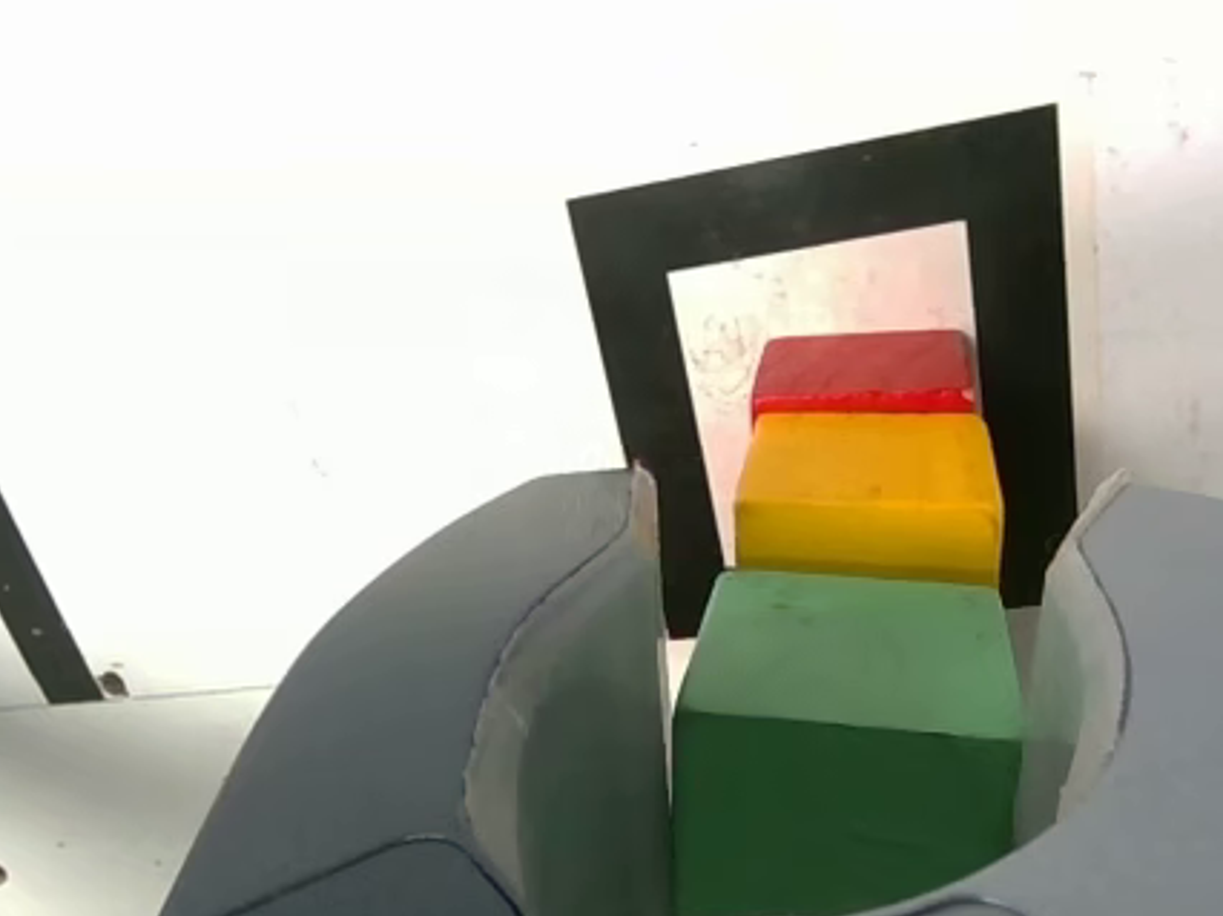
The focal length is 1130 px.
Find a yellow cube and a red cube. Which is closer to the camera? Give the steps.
Yellow cube: pixel (868, 501), depth: about 17.0 cm
Red cube: pixel (862, 377), depth: about 20.9 cm
Depths: 17.0 < 20.9
Closer: yellow cube
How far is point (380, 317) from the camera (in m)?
0.254
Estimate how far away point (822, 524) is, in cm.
17.2
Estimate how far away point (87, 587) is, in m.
0.305
